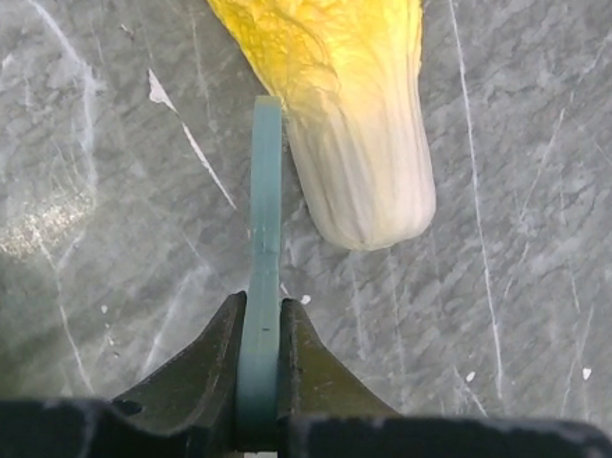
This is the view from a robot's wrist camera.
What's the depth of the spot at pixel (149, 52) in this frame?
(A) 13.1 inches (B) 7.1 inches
(A) 13.1 inches
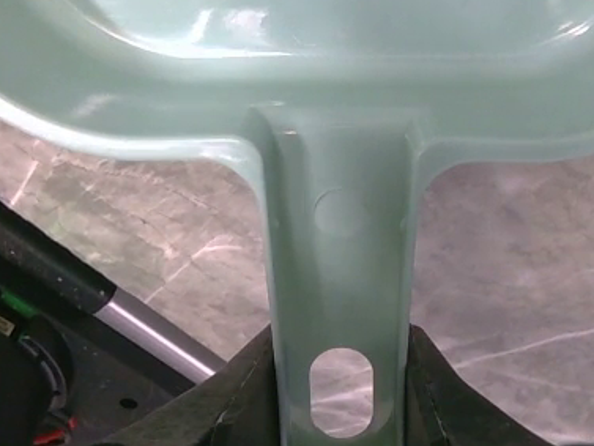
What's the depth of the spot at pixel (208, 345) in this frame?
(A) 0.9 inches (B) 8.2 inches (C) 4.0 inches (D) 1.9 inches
(B) 8.2 inches
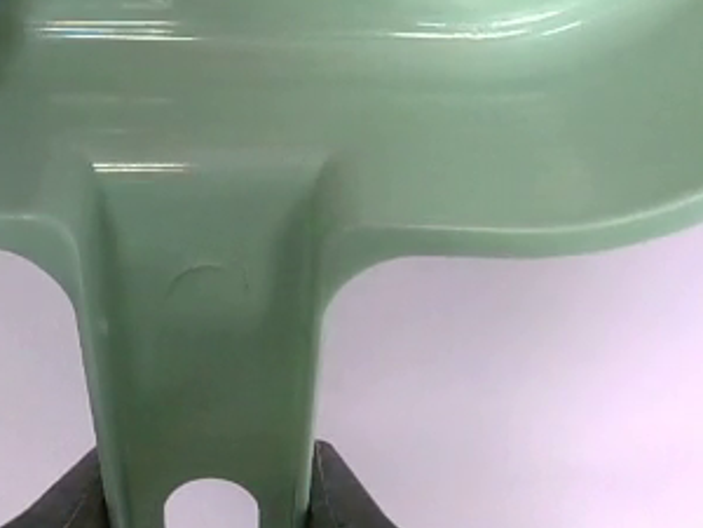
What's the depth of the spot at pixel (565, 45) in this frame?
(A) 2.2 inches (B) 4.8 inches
(B) 4.8 inches
